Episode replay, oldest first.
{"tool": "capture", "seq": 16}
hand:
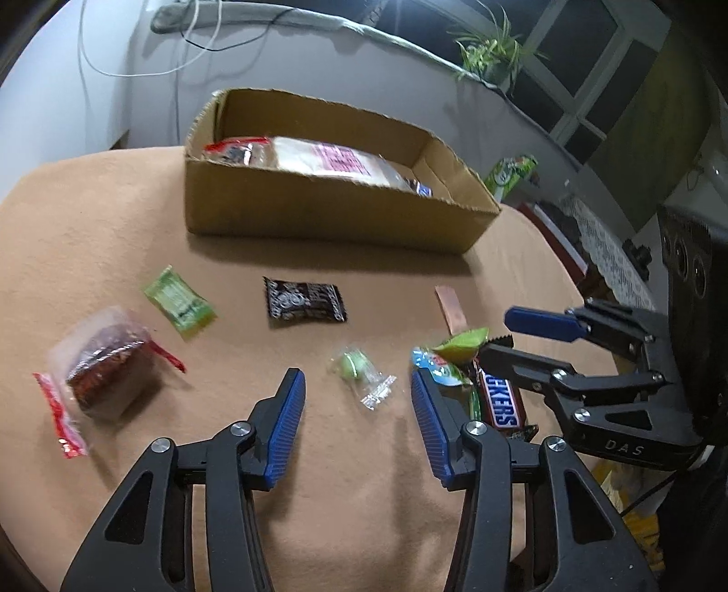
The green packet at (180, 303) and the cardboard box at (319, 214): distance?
103 millimeters
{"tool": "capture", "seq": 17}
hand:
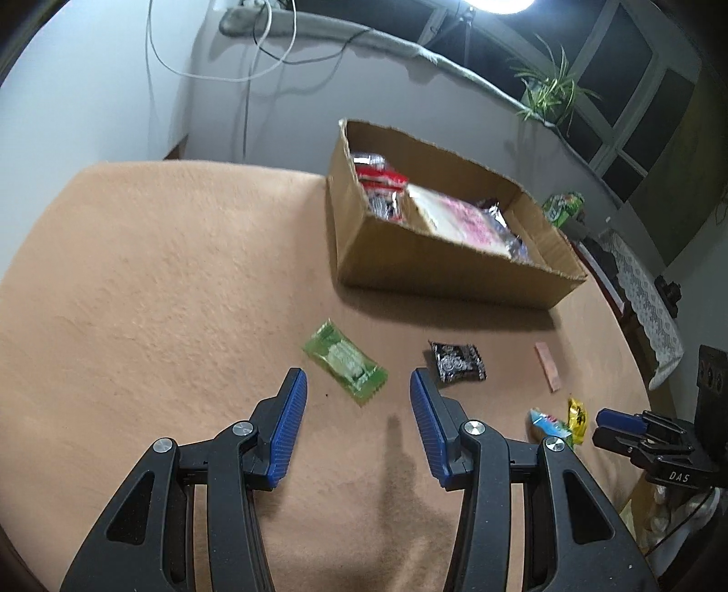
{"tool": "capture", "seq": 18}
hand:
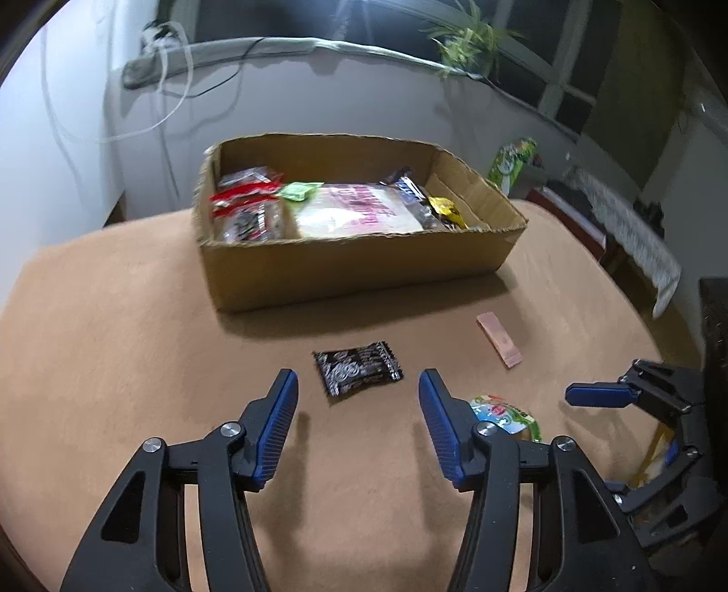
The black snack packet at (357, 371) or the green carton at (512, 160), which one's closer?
The black snack packet
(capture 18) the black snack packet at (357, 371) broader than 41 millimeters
No
